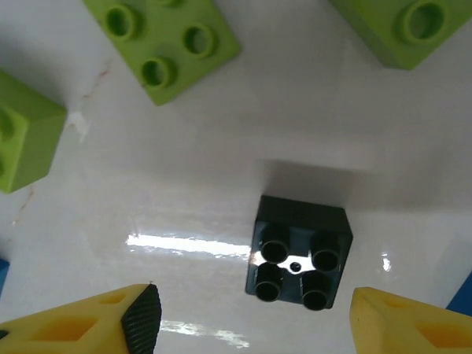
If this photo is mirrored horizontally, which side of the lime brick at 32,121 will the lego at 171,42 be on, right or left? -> left
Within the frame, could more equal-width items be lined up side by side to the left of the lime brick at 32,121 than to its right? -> no
